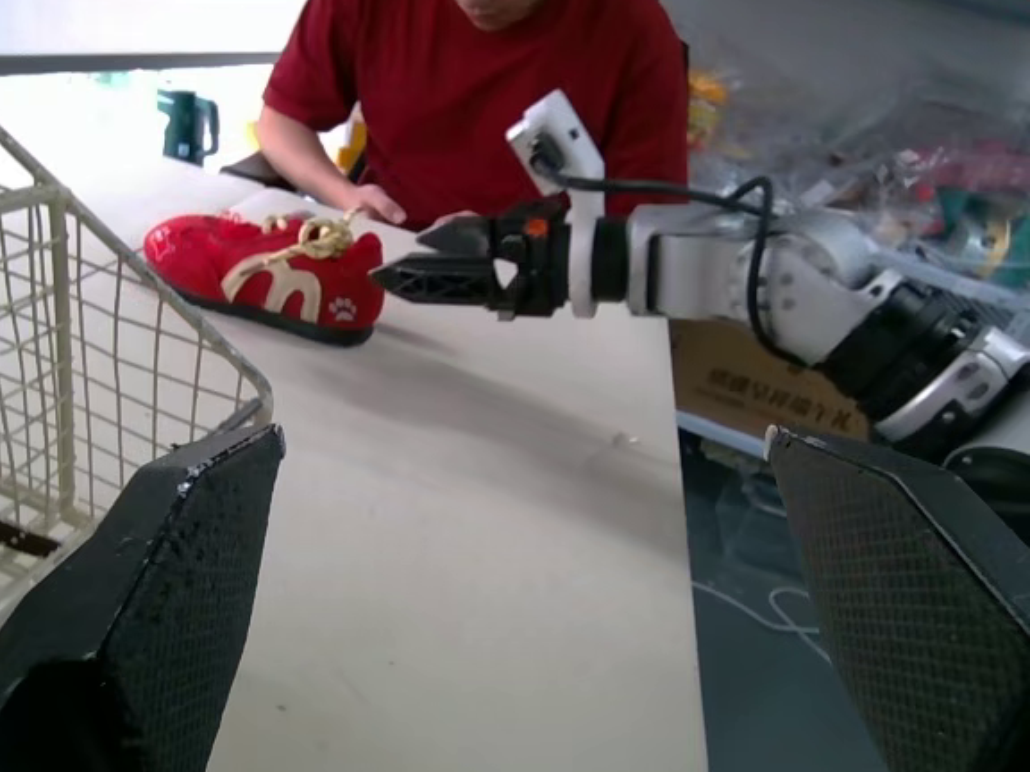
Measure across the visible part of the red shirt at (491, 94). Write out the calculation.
Real size ≈ 57.0 cm
Edge pixels: (265, 94), (687, 94)
Apparent size = 687 − 265 = 422 px
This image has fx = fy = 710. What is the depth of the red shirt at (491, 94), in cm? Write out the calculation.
Distance = focal length × real size ÷ apparent size = 710 × 57.0 ÷ 422 = 95.9 cm
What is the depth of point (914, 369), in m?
0.321
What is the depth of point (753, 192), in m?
0.336
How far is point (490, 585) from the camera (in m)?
0.304
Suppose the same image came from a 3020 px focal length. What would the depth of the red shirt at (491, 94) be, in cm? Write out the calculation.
Distance = focal length × real size ÷ apparent size = 3020 × 57.0 ÷ 422 = 407.9 cm
